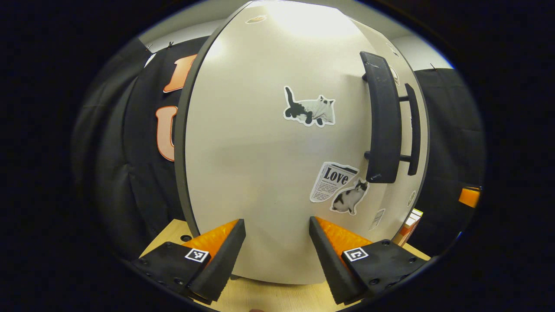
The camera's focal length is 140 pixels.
Checking: how far is pixel 213,170 from my camera right now? Answer in centimeters. Round it. Tell me briefly. The distance between the lens and pixel 213,170 is 15 cm.
Checking: how far is pixel 305,89 from my camera right now? Answer in centimeters. Round it. Tell me briefly. The distance between the lens and pixel 305,89 is 14 cm.
Checking: how far is pixel 223,74 from my camera right now? Answer in centimeters. Round it. Tell me briefly. The distance between the lens and pixel 223,74 is 14 cm.
